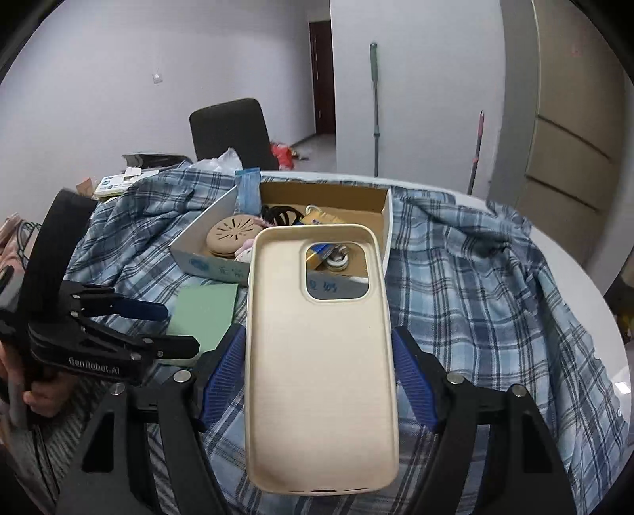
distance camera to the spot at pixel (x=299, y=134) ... 3.349 m
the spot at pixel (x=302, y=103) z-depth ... 3.154 m
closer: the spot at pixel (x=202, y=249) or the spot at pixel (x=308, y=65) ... the spot at pixel (x=202, y=249)
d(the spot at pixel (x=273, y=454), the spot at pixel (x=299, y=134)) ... 3.882 m
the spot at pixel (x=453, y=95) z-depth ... 0.872 m
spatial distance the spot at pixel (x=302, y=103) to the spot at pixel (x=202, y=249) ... 3.763 m
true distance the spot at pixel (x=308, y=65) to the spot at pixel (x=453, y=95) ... 3.205 m
